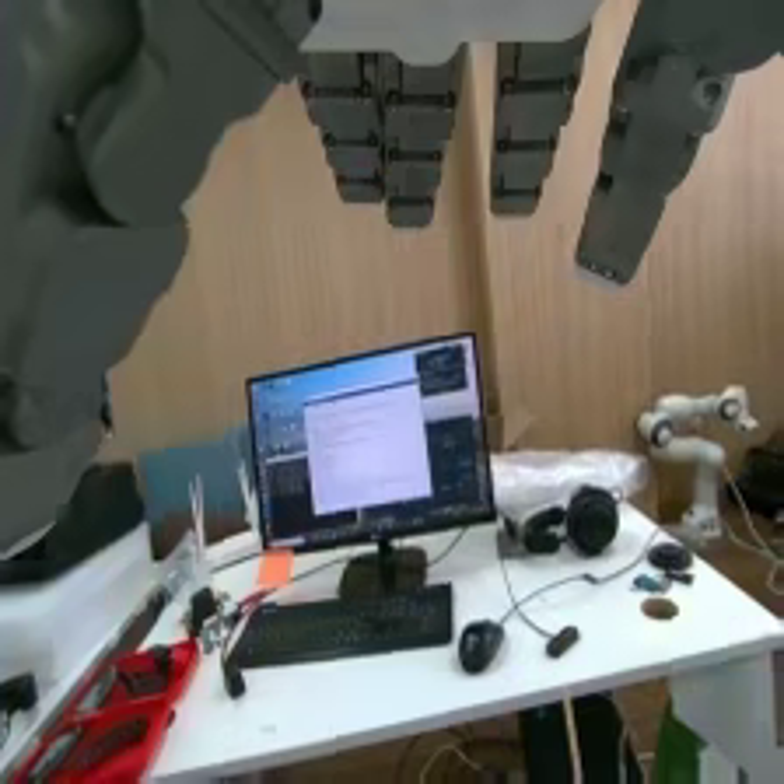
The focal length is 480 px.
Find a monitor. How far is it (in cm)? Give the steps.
Pixel: (383, 446)
Edge pixels: (255, 476), (485, 451)
Apparent span = √((485 - 255)² + (476 - 451)²) = 231 px
Physical span ≈ 53.5 cm
Distance = focal length · physical span / apparent span = 480 · 53.5 / 231 = 111.2 cm
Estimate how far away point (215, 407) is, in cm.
281.2
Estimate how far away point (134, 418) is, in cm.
281.2
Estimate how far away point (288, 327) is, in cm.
278.4
